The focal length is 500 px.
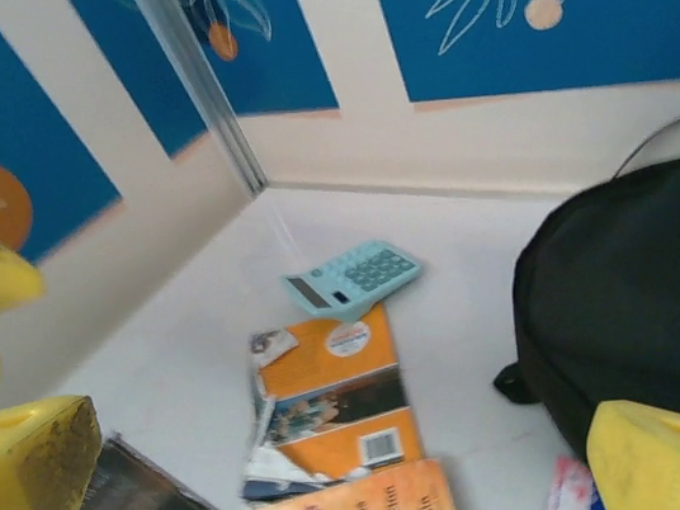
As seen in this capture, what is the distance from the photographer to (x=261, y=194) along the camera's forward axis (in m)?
0.93

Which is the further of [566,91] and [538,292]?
[566,91]

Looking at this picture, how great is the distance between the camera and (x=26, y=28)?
663 mm

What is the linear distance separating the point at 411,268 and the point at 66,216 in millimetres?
523

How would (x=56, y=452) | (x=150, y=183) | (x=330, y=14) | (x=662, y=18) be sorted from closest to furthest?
(x=56, y=452), (x=662, y=18), (x=330, y=14), (x=150, y=183)

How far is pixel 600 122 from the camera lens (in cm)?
54.8

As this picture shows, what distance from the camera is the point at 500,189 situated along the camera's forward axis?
68.0 cm

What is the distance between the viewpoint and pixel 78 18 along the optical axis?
711 millimetres

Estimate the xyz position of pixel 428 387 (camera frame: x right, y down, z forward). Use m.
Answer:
(0.083, 0.124, 0.471)

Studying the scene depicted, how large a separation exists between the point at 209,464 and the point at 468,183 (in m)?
0.49

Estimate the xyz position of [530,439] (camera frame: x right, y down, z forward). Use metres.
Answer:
(0.152, 0.147, 0.399)

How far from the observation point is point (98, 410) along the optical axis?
61.7 cm

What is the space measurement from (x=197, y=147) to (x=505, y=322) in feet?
2.09

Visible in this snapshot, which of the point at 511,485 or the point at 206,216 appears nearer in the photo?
the point at 511,485

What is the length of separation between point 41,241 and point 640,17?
787mm

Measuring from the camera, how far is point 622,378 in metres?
0.30

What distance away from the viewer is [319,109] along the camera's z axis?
2.552 ft

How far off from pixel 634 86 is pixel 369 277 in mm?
342

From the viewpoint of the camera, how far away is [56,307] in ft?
2.43

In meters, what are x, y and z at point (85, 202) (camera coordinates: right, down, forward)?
(-0.391, -0.081, 0.754)

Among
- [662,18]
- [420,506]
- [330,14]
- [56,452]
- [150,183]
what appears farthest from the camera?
[150,183]

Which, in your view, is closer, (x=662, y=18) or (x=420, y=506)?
(x=420, y=506)

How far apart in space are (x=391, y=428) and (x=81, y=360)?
1.844 feet
